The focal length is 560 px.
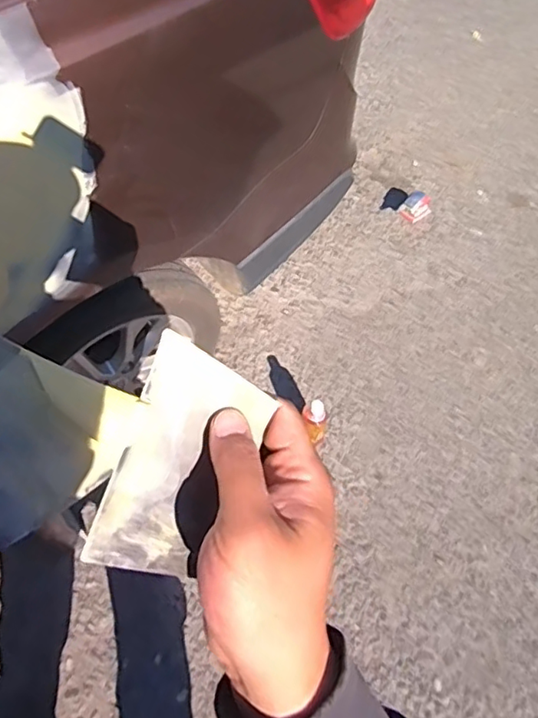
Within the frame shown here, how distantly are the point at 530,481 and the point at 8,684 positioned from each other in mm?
1309

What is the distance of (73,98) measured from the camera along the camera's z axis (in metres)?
0.723

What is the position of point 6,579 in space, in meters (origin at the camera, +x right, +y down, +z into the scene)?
(-0.617, 0.495, 1.413)

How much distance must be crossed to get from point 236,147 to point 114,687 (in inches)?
45.24

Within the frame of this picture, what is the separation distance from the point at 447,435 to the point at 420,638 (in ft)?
1.606

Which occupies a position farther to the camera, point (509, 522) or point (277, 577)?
point (509, 522)

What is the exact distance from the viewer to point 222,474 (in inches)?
11.41

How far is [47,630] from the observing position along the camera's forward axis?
4.501ft

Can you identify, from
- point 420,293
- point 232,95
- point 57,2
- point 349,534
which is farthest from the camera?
point 420,293

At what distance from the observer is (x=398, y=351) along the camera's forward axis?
1.790 m

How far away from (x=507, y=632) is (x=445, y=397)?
1.851ft

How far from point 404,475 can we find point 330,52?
1.074 metres

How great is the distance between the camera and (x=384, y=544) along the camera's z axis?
150.6cm

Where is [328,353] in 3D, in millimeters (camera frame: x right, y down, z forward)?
(178, -32, 1773)

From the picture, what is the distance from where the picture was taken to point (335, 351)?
5.833 feet

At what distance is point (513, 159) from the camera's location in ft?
7.529

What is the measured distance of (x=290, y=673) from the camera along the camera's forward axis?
0.279m

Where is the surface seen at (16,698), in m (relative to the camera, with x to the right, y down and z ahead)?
(-0.530, 0.683, 1.308)

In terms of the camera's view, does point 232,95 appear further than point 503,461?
No

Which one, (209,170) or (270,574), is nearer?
(270,574)

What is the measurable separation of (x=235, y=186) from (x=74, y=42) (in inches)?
17.99

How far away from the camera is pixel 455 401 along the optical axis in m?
1.707

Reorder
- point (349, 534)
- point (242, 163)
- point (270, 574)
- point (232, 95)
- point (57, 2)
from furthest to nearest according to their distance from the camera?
point (349, 534) → point (242, 163) → point (232, 95) → point (57, 2) → point (270, 574)
